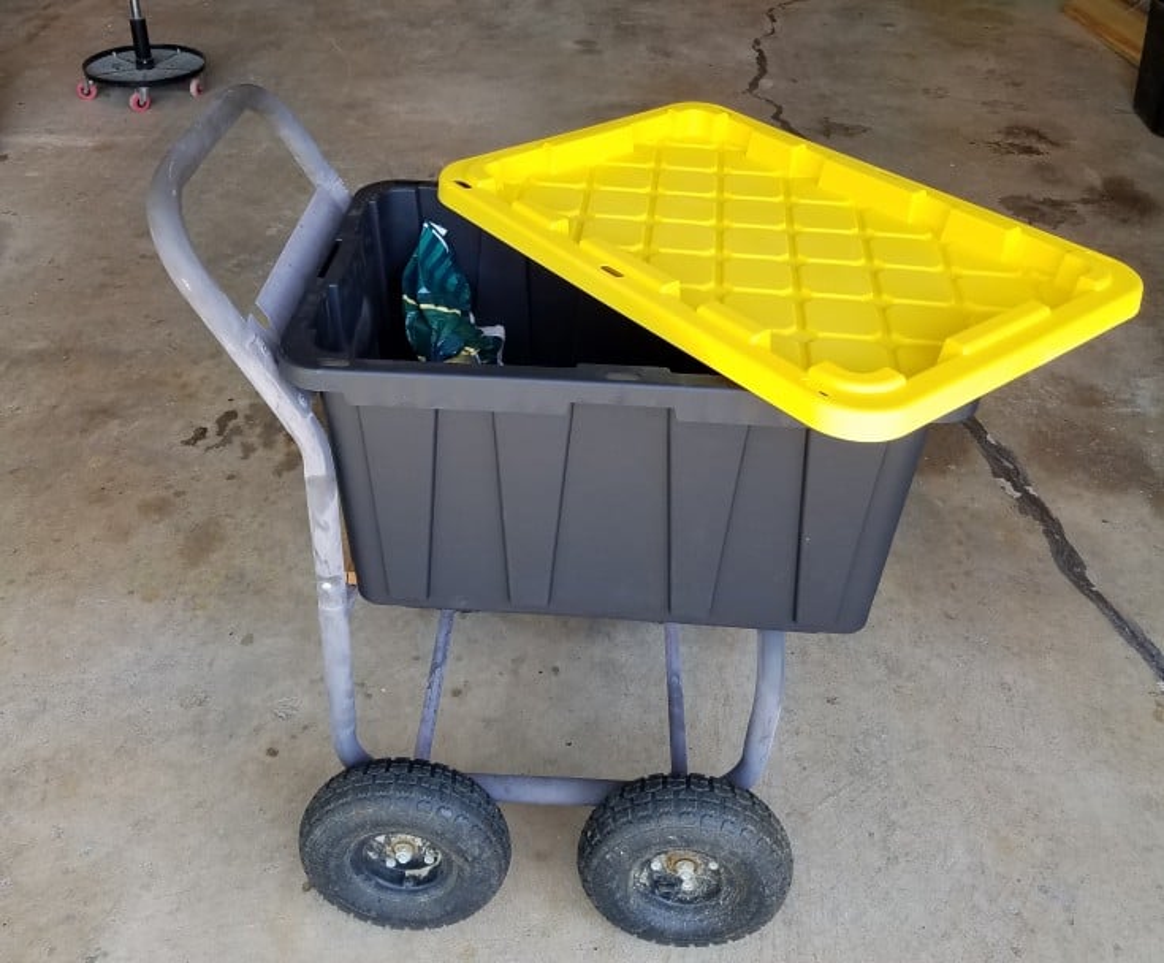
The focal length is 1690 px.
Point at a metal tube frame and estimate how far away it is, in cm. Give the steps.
Position in the image: (317, 452)
Edges: (165, 160), (602, 794)
Span in pixels = √((602 - 165)² + (794 - 160)²) = 770 px
True span ≈ 87.6 cm
Distance = focal length · true span / span in pixels = 1690 · 87.6 / 770 = 192.3 cm
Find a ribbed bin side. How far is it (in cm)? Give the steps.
Position in the image: (575, 453)
Edges: (285, 334), (879, 577)
Span in pixels = √((879 - 285)² + (577 - 334)²) = 642 px
True span ≈ 70.4 cm
Distance = focal length · true span / span in pixels = 1690 · 70.4 / 642 = 185.3 cm
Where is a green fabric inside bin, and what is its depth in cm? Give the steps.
Position in the image: (444, 306)
Edges: (420, 230), (466, 363)
Span in pixels = √((466 - 420)² + (363 - 230)²) = 141 px
True span ≈ 17.5 cm
Distance = focal length · true span / span in pixels = 1690 · 17.5 / 141 = 209.8 cm
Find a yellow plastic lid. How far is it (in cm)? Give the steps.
Position in the image: (797, 265)
Edges: (445, 170), (1129, 317)
Span in pixels = √((1129 - 445)² + (317 - 170)²) = 700 px
True span ≈ 77.3 cm
Distance = focal length · true span / span in pixels = 1690 · 77.3 / 700 = 186.6 cm
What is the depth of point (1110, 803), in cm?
239.1
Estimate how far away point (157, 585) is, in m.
2.72
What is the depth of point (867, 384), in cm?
162.2
